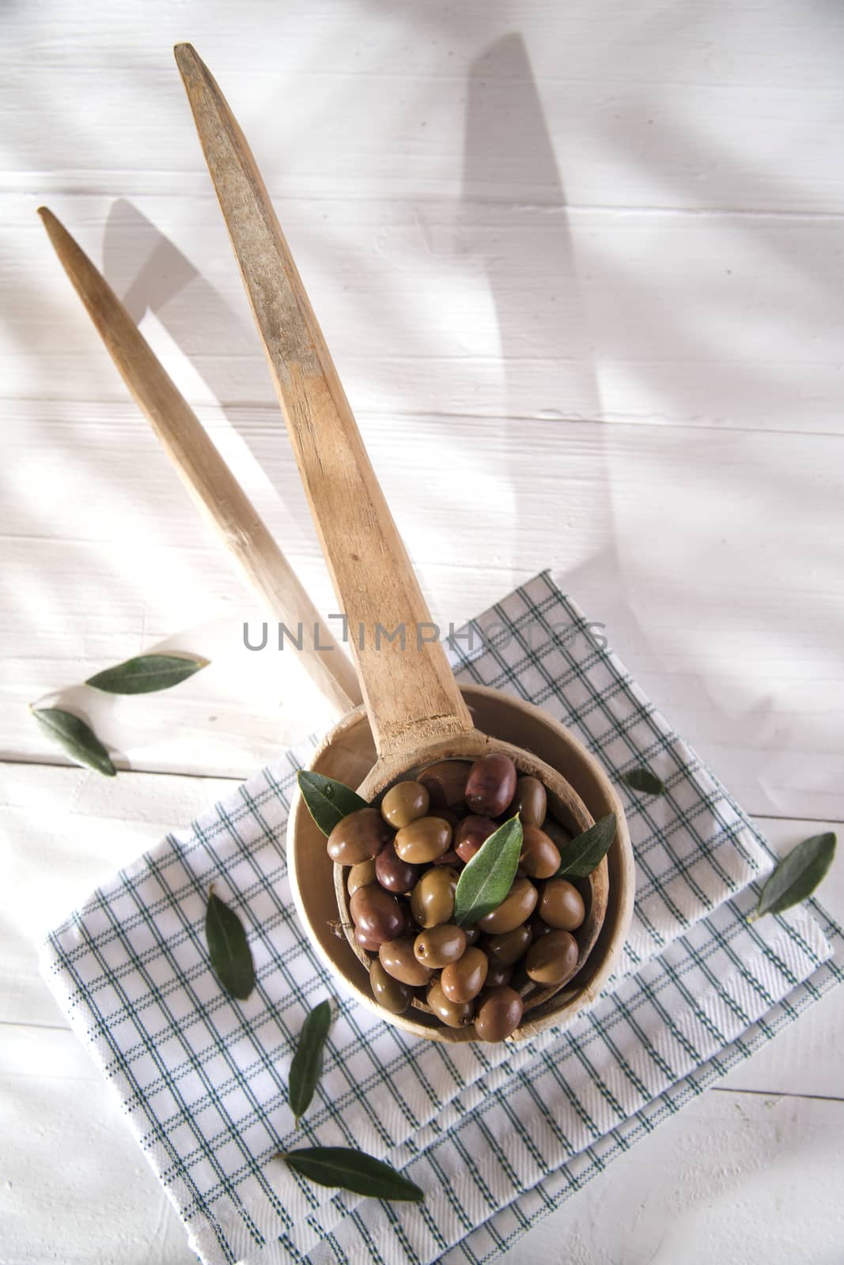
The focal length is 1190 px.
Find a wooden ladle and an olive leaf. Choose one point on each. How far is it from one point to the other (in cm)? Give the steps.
Wooden ladle: pixel (350, 500), depth ≈ 41.9 cm
Olive leaf: pixel (350, 1172), depth ≈ 44.5 cm
Offset across the image ≈ 24.8 cm
Depth offset = 44.5 - 41.9 = 2.6 cm
Distance = √(offset across the image² + depth offset²) = √(24.8² + 2.6²) = 24.9 cm
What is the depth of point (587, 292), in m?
0.54
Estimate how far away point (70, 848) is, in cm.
54.2
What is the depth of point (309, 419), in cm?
42.1
